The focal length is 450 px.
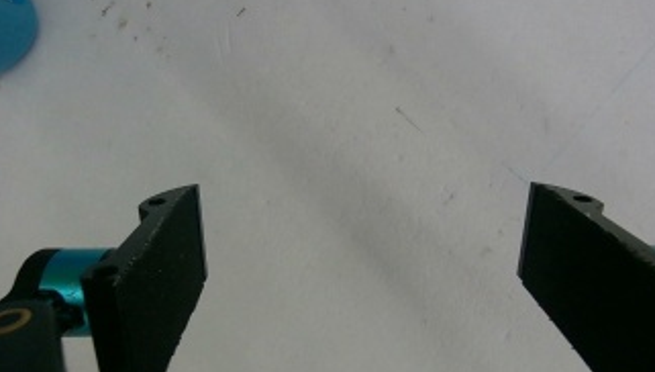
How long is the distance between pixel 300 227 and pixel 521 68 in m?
0.120

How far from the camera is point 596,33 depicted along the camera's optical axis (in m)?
0.194

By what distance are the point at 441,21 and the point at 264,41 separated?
8.0 centimetres

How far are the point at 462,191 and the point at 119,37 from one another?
6.82 inches

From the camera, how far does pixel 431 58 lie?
0.198 meters

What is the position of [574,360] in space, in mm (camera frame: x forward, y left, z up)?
(194, -107, -75)

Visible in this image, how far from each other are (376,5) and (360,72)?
0.103ft

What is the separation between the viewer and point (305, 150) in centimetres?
20.0

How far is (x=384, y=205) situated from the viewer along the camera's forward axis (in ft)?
0.651

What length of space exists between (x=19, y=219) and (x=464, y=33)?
0.224 meters

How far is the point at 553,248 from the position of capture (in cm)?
9.4

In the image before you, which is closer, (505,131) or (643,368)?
(643,368)

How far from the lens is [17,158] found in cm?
20.7

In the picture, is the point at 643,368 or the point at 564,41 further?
the point at 564,41

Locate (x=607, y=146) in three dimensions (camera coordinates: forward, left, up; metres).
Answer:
(0.194, -0.121, 0.017)

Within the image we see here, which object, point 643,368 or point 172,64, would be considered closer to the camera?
point 643,368

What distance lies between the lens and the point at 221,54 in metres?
0.203

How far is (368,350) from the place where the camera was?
19.8 centimetres

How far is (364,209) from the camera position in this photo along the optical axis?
0.199 metres

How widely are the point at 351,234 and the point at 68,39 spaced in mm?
163

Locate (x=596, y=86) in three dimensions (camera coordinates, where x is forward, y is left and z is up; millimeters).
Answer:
(194, -117, 43)
